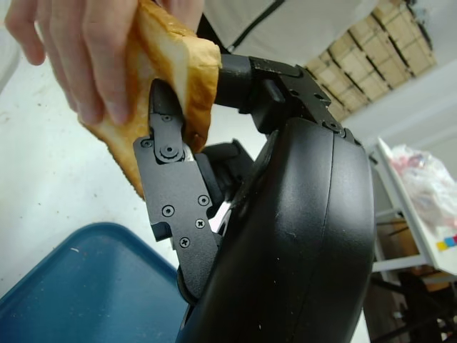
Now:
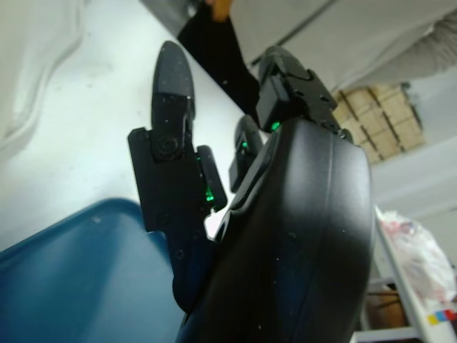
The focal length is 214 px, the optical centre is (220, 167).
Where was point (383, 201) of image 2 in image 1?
[390, 134]
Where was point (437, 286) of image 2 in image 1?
[447, 215]
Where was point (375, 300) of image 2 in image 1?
[388, 229]
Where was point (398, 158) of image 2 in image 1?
[407, 85]
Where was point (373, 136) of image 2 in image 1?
[380, 65]
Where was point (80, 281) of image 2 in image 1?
[73, 311]
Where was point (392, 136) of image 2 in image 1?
[400, 62]
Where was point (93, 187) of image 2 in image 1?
[67, 216]
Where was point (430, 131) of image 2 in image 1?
[440, 50]
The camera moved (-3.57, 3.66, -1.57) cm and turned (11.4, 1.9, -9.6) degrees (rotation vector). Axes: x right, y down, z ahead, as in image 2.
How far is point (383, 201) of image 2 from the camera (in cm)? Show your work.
Match in image 1: (390, 134)
Lens distortion: small
With the camera's turn undone = (390, 134) rotated by (-11.4, -1.9, 9.6) degrees = (379, 204)
Parallax in x = 379 - 383 = -4 px, too small to triangulate
Estimated depth: about 322.8 cm
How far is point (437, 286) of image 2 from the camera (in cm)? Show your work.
Match in image 1: (447, 215)
Lens distortion: too large to triangulate
Estimated depth: about 100.8 cm
